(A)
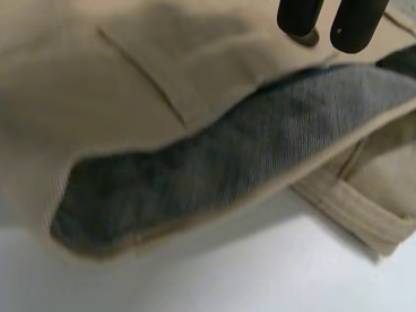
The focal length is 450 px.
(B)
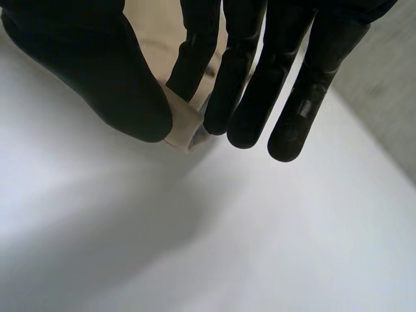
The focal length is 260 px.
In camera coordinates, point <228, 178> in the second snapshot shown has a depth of 41.6 centimeters.
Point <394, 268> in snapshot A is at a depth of 34.7 centimeters.
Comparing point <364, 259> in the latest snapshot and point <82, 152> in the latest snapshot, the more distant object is point <364, 259> in the latest snapshot.
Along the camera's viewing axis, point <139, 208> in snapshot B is 34.8 centimeters out.
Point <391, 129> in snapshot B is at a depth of 59.4 centimeters.
